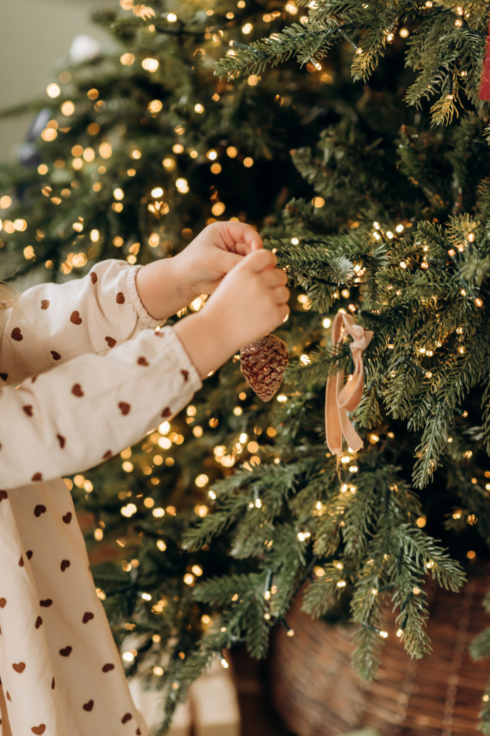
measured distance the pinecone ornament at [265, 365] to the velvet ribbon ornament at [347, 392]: 78 mm
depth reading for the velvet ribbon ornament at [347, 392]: 519 mm
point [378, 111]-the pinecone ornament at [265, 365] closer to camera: The pinecone ornament at [265, 365]
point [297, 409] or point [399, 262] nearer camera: Point [399, 262]
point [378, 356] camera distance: 543 mm
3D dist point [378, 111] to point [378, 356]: 312 mm
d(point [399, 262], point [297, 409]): 172 mm
